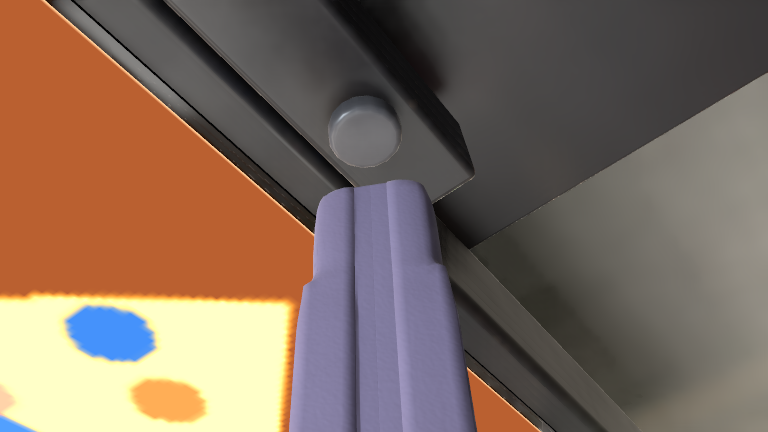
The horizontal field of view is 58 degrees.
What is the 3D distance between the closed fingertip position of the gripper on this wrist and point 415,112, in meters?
0.034

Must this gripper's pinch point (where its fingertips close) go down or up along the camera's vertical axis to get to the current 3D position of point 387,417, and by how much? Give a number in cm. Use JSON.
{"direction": "down", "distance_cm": 2.5}

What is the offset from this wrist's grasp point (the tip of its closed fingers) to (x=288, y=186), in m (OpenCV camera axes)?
(-0.021, -0.007, 0.033)

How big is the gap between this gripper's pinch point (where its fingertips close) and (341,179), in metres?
0.037

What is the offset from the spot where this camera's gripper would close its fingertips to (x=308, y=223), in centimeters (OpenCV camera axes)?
(-1.7, 0.1, 4.0)

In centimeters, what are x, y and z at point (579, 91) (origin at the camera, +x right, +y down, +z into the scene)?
(5.4, -3.5, 19.5)

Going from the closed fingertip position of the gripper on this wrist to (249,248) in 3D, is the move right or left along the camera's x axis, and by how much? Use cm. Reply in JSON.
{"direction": "left", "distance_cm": 3.2}

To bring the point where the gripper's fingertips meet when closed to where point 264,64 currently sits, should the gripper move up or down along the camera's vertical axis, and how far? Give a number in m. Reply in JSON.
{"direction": "up", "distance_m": 0.031}

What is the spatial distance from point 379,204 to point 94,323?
102 mm

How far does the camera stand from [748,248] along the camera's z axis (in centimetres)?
52.5

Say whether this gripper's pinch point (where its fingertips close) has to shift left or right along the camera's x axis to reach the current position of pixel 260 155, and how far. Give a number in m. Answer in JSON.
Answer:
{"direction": "left", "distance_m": 0.027}

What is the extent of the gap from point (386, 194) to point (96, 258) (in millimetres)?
86

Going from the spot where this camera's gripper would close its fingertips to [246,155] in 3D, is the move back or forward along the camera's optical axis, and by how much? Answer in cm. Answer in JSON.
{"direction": "forward", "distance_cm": 2.6}

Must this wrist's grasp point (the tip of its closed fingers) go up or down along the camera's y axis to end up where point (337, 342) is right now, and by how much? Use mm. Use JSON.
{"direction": "down", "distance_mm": 17}

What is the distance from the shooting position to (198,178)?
0.157 metres

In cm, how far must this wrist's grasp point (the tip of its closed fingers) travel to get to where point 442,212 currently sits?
8.9

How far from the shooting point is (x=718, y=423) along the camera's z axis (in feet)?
2.221

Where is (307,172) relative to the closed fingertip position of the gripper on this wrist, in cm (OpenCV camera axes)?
(-1.7, -1.0, 3.1)

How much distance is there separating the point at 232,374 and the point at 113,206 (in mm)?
66

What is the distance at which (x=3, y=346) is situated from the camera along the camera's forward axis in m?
0.185
